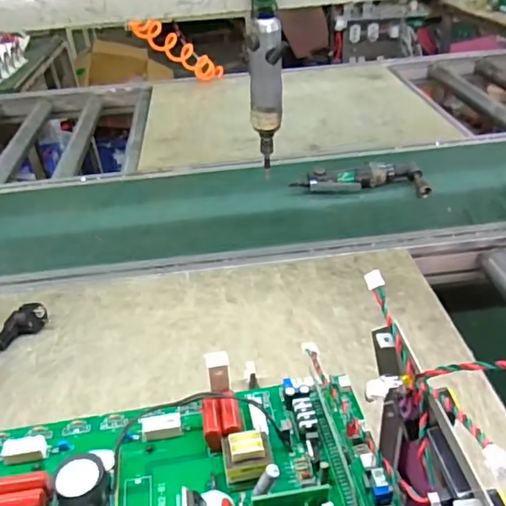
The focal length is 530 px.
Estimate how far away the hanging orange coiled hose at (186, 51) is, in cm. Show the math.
Edge pixels: (130, 21), (219, 78)
Actual size ≈ 29.5 cm
Apparent size = √((219 - 130)² + (78 - 21)²) = 106 px
Depth = focal length × actual size / apparent size = 530 × 29.5 / 106 = 147.5 cm
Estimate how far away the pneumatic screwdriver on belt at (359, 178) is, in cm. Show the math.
Edge pixels: (290, 183), (431, 190)
Actual size ≈ 25.7 cm
Apparent size = √((431 - 290)² + (190 - 183)²) = 141 px
Depth = focal length × actual size / apparent size = 530 × 25.7 / 141 = 96.6 cm
